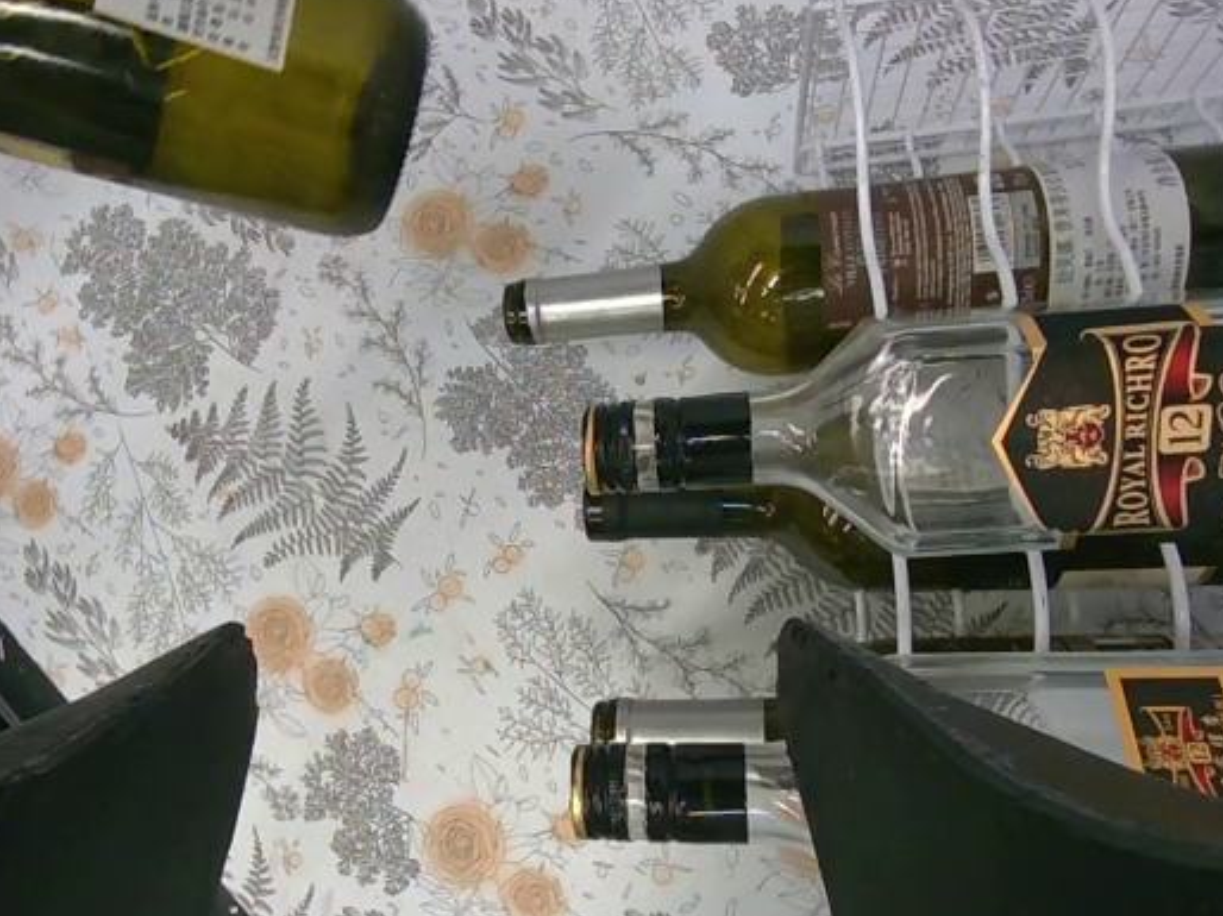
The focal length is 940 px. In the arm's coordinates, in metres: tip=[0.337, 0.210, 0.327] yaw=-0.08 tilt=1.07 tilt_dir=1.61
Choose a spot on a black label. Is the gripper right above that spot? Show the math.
Black label: at (1140, 419)
Spot straight below the gripper: (660, 686)
Gap right in the picture ~ 0.140 m
Gap up in the picture ~ 0.061 m
Picture right, in the arm's axes = (cos(yaw), sin(yaw)) = (cos(-0.08), sin(-0.08)) = (0.997, -0.080)
Picture up, in the arm's axes = (-sin(yaw), cos(yaw)) = (0.080, 0.997)
Move = gap right * picture right + gap up * picture up = 0.140 * (0.997, -0.080) + 0.061 * (0.080, 0.997) = (0.144, 0.050) m
Target = tip + move = (0.337, 0.210) + (0.144, 0.050) = (0.481, 0.260) m
Distance to move = sqrt(0.144**2 + 0.050**2) = 0.152 m
Lined up (within 0.02 m)? 0.152 >= 0.02, so no
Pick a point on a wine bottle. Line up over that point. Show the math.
Wine bottle: at (824, 541)
Spot straight below the gripper: (660, 686)
Gap right in the picture ~ 0.071 m
Gap up in the picture ~ 0.052 m
Picture right, in the arm's axes = (cos(yaw), sin(yaw)) = (cos(-0.08), sin(-0.08)) = (0.997, -0.080)
Picture up, in the arm's axes = (-sin(yaw), cos(yaw)) = (0.080, 0.997)
Move = gap right * picture right + gap up * picture up = 0.071 * (0.997, -0.080) + 0.052 * (0.080, 0.997) = (0.075, 0.046) m
Target = tip + move = (0.337, 0.210) + (0.075, 0.046) = (0.412, 0.256) m
Distance to move = sqrt(0.075**2 + 0.046**2) = 0.088 m
Lined up before moving (within 0.02 m)? 0.088 >= 0.02, so no
